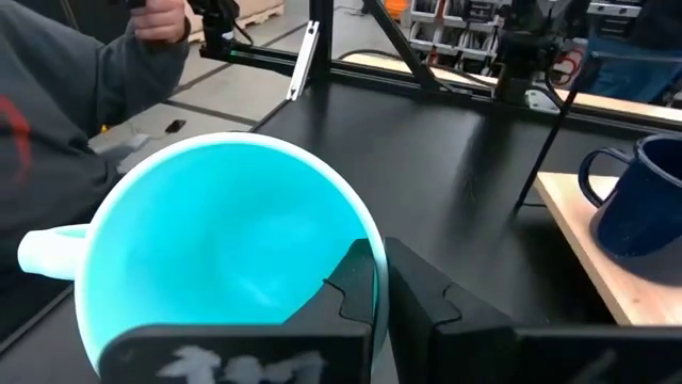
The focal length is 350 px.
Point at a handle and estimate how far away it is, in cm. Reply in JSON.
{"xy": [44, 251], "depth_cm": 11.4}
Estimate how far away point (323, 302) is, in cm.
6.6
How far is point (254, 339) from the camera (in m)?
0.035
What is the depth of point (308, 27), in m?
0.625
